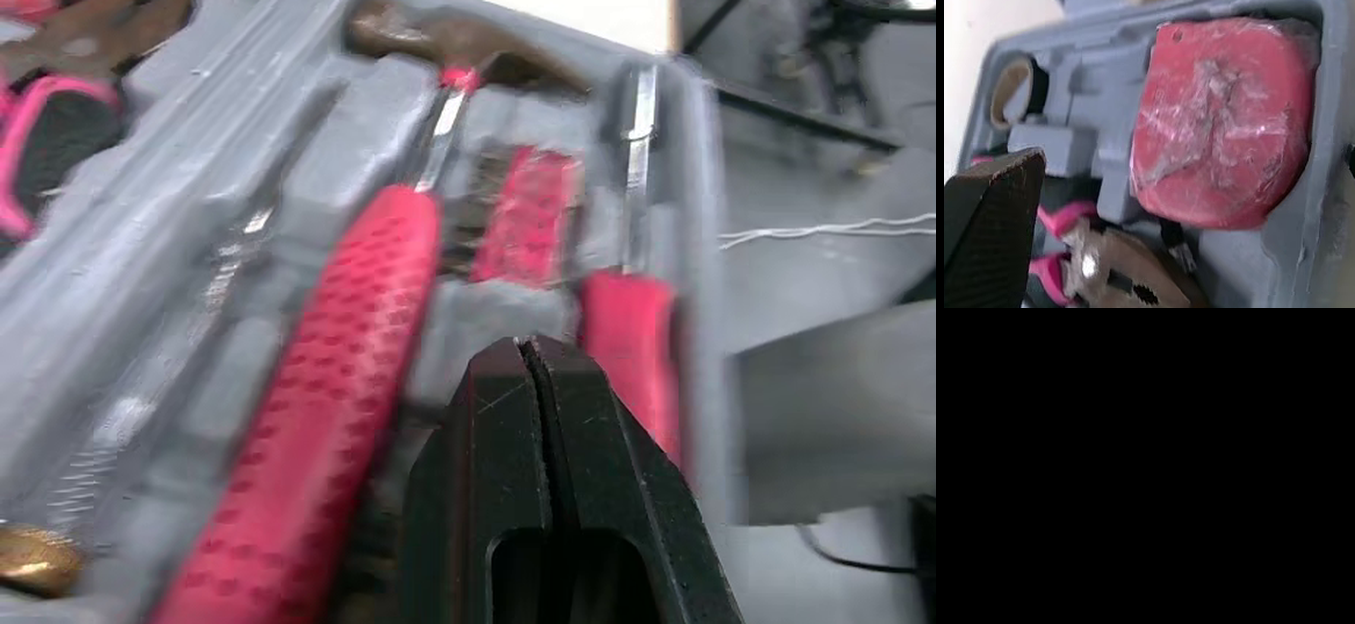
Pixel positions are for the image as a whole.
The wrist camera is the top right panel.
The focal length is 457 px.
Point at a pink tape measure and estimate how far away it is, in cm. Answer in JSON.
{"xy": [1220, 124], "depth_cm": 11.5}
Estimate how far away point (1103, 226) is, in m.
0.15
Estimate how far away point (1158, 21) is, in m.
0.15
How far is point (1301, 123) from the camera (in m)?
0.10
